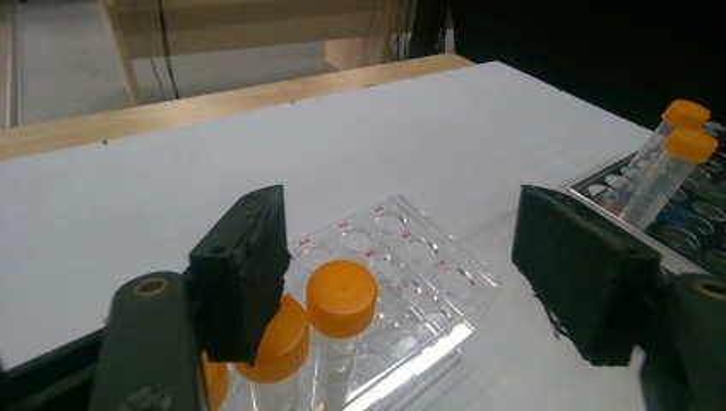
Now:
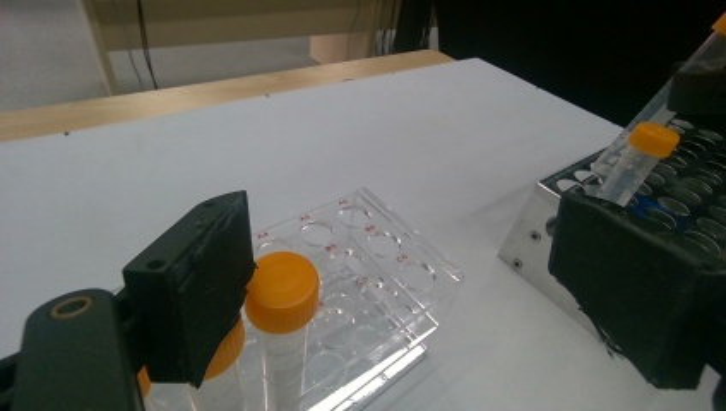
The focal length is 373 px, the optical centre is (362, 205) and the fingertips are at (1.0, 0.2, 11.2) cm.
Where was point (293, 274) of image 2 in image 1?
[353, 282]
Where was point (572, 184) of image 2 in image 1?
[602, 188]
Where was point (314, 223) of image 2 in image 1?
[352, 230]
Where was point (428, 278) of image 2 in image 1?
[466, 283]
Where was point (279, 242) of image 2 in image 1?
[319, 248]
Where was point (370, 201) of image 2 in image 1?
[405, 207]
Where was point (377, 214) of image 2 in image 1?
[413, 221]
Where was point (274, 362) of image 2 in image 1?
[329, 364]
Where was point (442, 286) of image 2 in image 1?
[480, 292]
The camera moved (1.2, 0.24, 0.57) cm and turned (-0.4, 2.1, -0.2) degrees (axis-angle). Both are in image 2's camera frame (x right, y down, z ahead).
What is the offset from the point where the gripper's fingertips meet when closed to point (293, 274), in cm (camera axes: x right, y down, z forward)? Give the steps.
In image 1: (353, 282)
Lens distortion: small
With the camera's turn undone = (353, 282) rotated by (0.4, -2.1, 0.2) degrees = (339, 279)
Shift in x = 339 - 293 = 46 px
Pixels from centre = 339 - 362 = -23 px
Depth = (focal length * move right - pixels from centre * move ahead) / shift = (373 * 1.2 - (-23) * 0.57) / 46 = (447.6 - (-13.11)) / 46 = 460.71 / 46 = 10.0 cm
Right of the camera = (x - centre x) * depth / focal length = (293 - 362) * 10.0 / 373 = -1.8 cm
Down from the camera = (y - centre y) * depth / focal length = (274 - 205) * 10.0 / 373 = 1.8 cm
Offset = (right, down, depth) - fingertips = (-1.8, 1.8, 10.0) - (1.0, 0.2, 11.2) = (-2.8, 1.6, -1.2) cm
Would the fingertips close on that exact spot? maybe
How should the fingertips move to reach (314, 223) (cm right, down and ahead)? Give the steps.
In image 1: (352, 230)
Lens distortion: small
With the camera's turn undone = (352, 230) rotated by (0.4, -2.1, 0.2) degrees = (338, 227)
Shift in x = 338 - 314 = 24 px
Pixels from centre = 338 - 362 = -24 px
Depth = (focal length * move right - pixels from centre * move ahead) / shift = (373 * 1.2 - (-24) * 0.57) / 24 = (447.6 - (-13.68)) / 24 = 461.28 / 24 = 19.2 cm
Right of the camera = (x - centre x) * depth / focal length = (314 - 362) * 19.2 / 373 = -2.5 cm
Down from the camera = (y - centre y) * depth / focal length = (223 - 205) * 19.2 / 373 = 0.9 cm
Offset = (right, down, depth) - fingertips = (-2.5, 0.9, 19.2) - (1.0, 0.2, 11.2) = (-3.5, 0.7, 8.0) cm
Would the fingertips close on that exact spot? no
